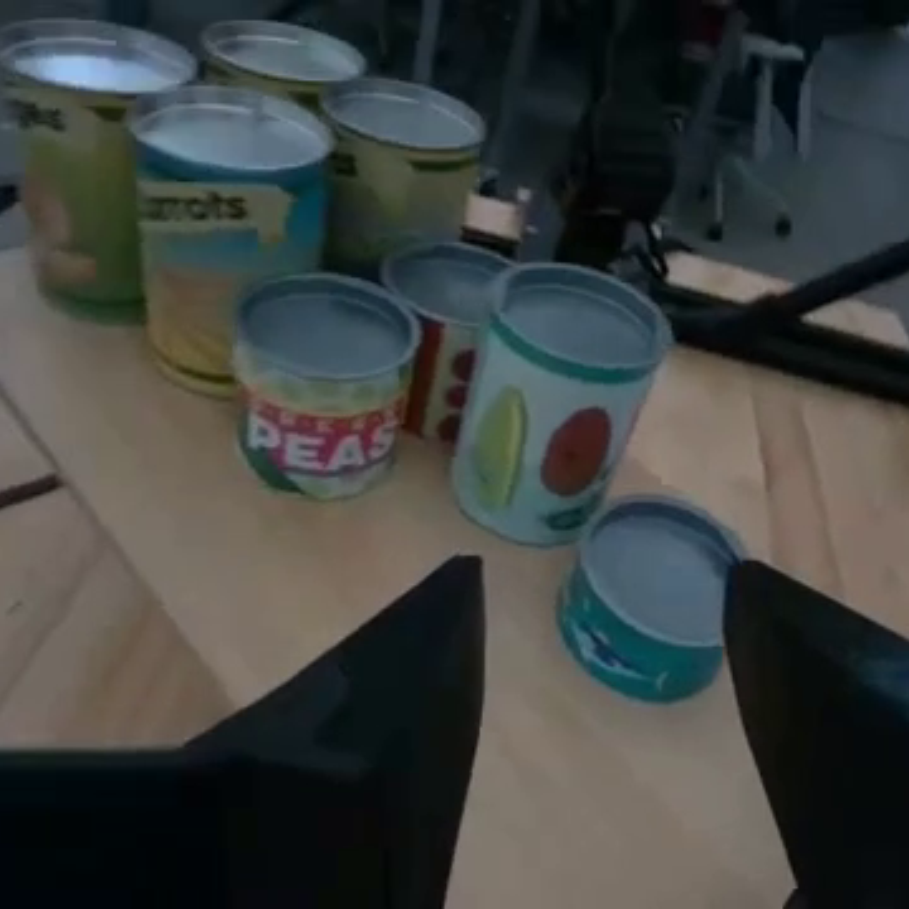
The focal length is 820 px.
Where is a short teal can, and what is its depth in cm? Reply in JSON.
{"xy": [645, 594], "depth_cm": 26.6}
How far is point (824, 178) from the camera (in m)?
3.692
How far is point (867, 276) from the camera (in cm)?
70.1
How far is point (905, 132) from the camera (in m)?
4.472
